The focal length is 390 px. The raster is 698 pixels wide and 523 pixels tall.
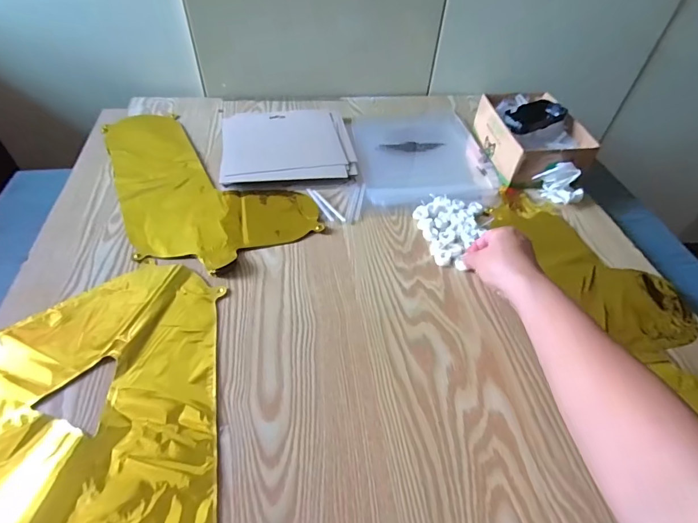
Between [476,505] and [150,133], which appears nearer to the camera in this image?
[476,505]

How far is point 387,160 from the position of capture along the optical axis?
0.665 m

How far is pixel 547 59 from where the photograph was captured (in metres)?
0.944

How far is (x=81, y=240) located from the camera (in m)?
0.518

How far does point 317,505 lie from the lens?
0.333m

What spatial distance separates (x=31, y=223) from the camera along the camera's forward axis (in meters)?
0.596

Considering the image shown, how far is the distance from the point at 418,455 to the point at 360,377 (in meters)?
0.088

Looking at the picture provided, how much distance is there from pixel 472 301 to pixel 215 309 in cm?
30.3

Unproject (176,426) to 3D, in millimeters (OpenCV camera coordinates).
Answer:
(-158, 151, 364)

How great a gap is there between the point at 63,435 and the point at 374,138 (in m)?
0.598

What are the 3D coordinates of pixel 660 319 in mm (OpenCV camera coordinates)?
(370, 68, 475)

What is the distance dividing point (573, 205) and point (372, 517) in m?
0.522

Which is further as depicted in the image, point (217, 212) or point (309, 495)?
point (217, 212)

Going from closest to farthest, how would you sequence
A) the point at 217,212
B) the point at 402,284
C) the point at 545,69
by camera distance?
1. the point at 402,284
2. the point at 217,212
3. the point at 545,69

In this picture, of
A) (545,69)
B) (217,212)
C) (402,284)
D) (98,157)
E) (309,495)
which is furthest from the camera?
(545,69)

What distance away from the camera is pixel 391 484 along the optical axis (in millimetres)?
346

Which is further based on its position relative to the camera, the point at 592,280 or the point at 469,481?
the point at 592,280

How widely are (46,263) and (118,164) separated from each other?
0.209 m

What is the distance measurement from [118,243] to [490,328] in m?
0.481

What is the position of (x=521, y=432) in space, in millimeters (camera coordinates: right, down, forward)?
(163, 161, 380)

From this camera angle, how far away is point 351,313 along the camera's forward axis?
460 mm

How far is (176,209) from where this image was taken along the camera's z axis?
1.843 feet

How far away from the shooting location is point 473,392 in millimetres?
403
